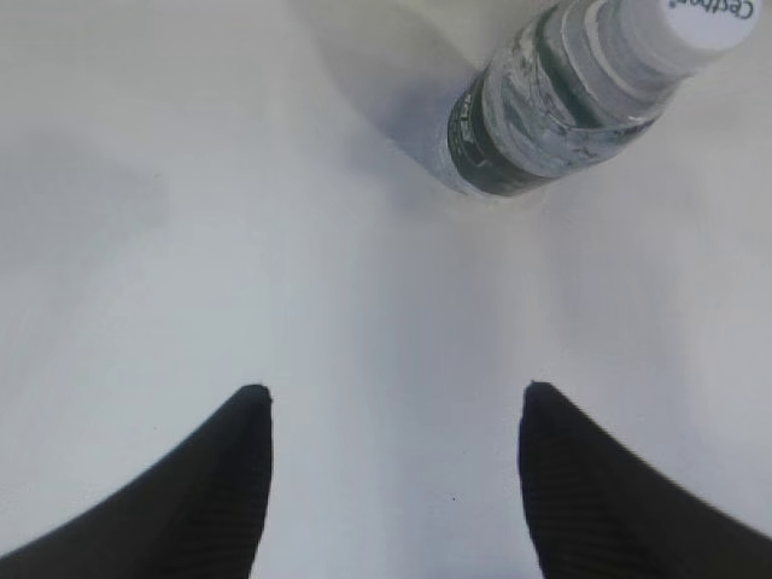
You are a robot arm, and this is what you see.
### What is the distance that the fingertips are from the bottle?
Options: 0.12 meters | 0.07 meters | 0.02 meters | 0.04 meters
0.12 meters

